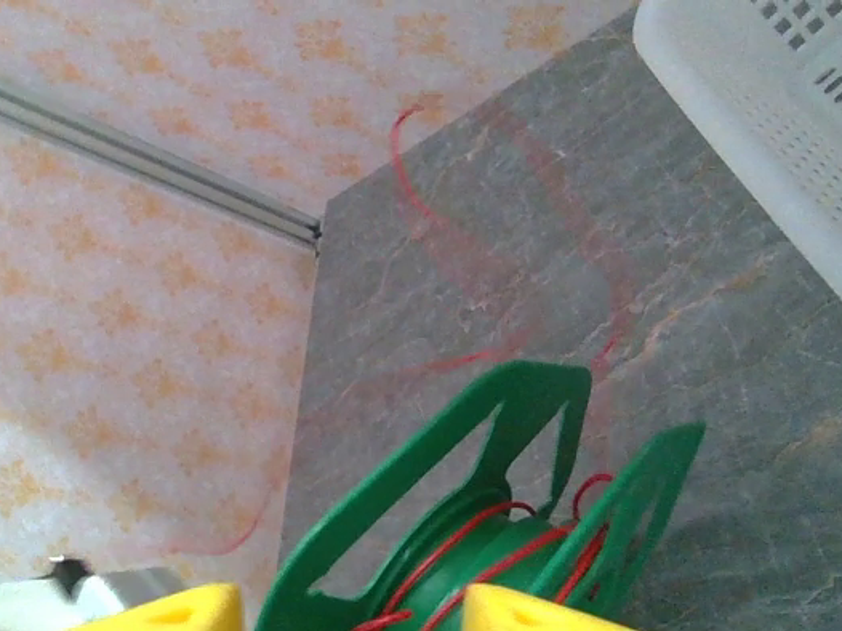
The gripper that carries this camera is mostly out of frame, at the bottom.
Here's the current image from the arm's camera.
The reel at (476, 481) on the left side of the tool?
No
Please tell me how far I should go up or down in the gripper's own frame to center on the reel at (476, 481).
Down 8.8 cm
